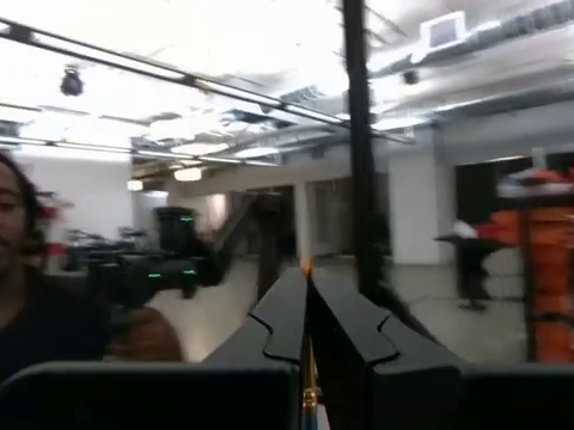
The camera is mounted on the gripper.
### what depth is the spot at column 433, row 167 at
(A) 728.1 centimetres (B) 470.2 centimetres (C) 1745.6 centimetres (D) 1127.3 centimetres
(B)

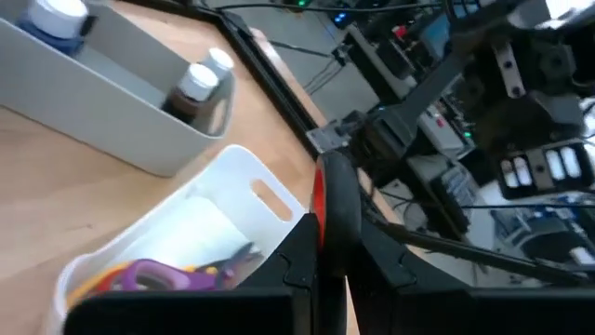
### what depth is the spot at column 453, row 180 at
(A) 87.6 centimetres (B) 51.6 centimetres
(A)

